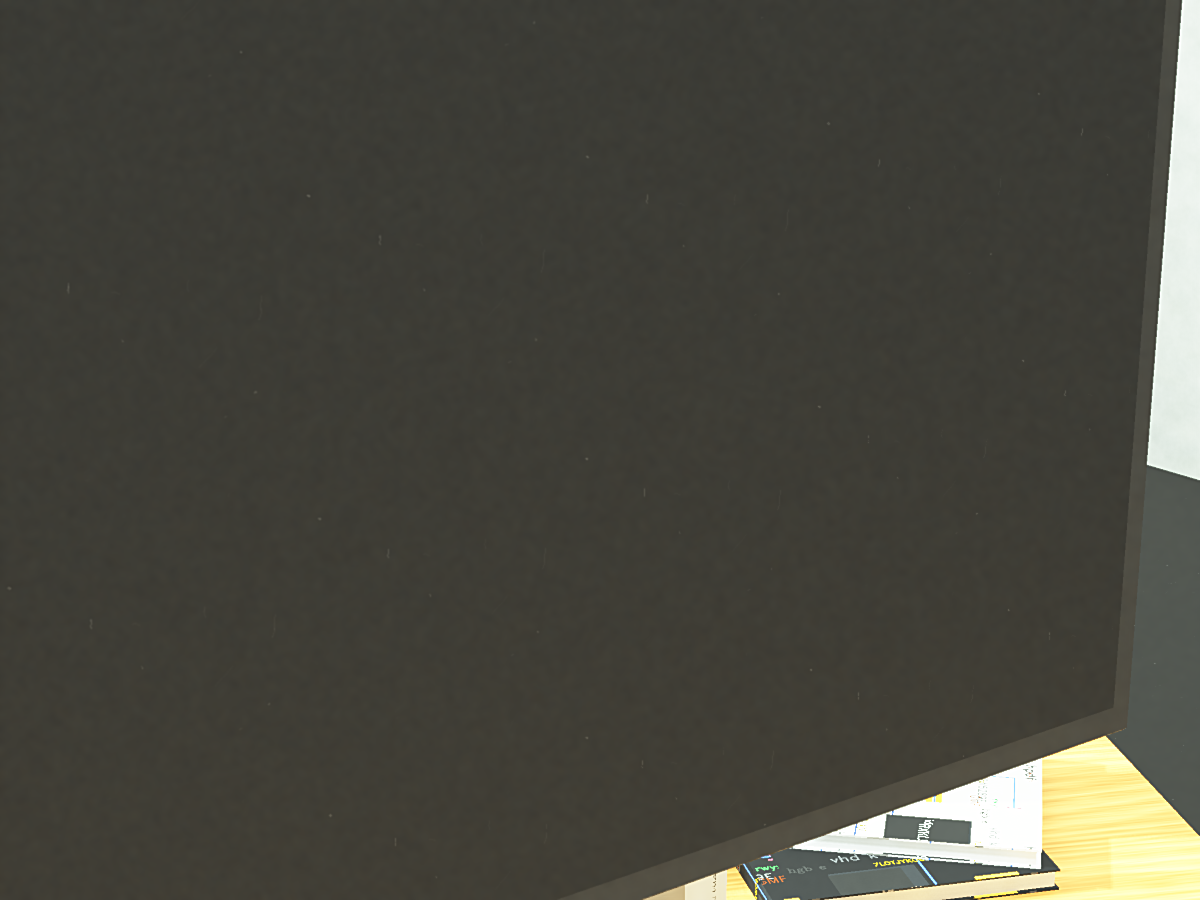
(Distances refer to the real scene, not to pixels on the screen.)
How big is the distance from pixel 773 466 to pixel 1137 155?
0.183 m

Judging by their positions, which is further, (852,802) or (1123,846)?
(1123,846)

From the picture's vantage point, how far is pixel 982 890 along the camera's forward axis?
1089 mm

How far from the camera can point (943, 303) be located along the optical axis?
2.671 feet

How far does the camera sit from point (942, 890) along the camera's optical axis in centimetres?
108.4

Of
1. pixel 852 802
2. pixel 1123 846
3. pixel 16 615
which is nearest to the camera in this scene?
pixel 16 615

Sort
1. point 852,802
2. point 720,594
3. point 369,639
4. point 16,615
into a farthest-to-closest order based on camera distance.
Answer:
point 852,802 → point 720,594 → point 369,639 → point 16,615

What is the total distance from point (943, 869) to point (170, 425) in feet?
1.810

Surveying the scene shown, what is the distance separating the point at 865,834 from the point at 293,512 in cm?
49.5

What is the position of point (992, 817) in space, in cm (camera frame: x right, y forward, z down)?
(18.1, 112.1, 16.9)

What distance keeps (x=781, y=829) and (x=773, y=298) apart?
0.189m

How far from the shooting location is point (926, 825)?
1.114m

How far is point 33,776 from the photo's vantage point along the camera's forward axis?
0.656 meters

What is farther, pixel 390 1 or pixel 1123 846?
pixel 1123 846

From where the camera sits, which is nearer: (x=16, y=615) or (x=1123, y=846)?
(x=16, y=615)

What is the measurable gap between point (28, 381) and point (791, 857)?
56.9cm

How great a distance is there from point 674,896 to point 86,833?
1.215 ft

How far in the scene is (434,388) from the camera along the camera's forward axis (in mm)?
701

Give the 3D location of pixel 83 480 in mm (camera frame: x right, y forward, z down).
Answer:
(-136, 642, 8)

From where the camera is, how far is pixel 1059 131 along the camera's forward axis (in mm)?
826

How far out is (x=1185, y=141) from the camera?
168.74 inches

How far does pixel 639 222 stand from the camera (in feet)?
2.393

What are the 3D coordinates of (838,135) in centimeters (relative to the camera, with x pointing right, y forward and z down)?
(7.5, 76.7, -9.9)
